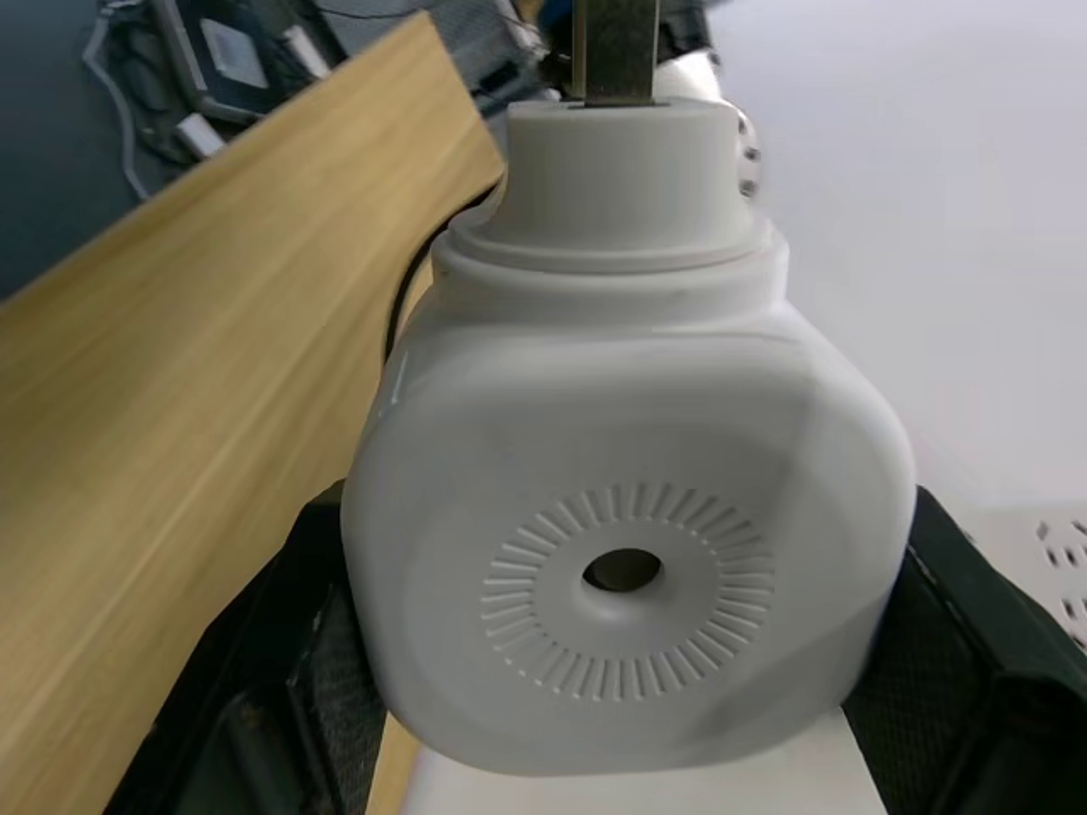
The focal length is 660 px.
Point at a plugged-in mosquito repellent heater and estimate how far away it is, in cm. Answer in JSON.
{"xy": [629, 496], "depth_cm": 6.4}
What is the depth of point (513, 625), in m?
0.070
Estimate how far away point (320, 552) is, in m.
0.071
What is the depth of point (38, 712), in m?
0.210
